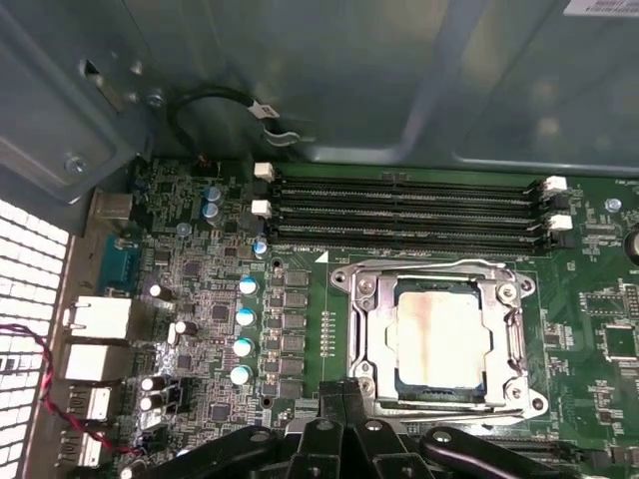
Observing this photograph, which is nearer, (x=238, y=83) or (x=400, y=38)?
(x=400, y=38)

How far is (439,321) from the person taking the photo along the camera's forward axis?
0.186 meters

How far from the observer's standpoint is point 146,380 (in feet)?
0.572

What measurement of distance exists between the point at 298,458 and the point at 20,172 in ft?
0.418

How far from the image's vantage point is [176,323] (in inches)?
7.12

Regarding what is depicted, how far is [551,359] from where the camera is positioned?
0.622ft

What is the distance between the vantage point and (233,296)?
196 mm

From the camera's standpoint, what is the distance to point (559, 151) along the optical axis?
0.197 m

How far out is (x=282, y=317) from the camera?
0.191m

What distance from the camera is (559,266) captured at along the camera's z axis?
202 millimetres

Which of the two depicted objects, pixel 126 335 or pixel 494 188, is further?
pixel 494 188

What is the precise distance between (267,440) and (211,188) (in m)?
0.136

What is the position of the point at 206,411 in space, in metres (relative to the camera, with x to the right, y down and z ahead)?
(-0.051, 0.077, 0.182)

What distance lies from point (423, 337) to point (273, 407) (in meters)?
0.077

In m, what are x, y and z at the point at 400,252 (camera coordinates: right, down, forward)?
(0.043, 0.005, 0.203)

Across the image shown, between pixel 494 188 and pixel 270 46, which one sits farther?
pixel 494 188

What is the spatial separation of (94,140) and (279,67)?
0.073 m
